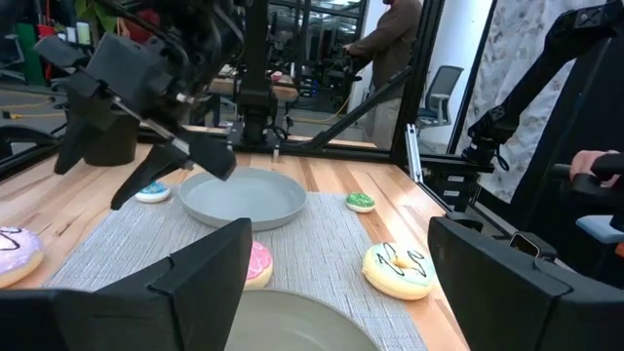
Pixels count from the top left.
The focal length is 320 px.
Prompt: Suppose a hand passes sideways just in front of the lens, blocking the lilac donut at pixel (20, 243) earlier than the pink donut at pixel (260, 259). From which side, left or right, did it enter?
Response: Left.

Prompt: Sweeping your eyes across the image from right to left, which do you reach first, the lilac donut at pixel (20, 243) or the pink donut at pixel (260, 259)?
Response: The pink donut.

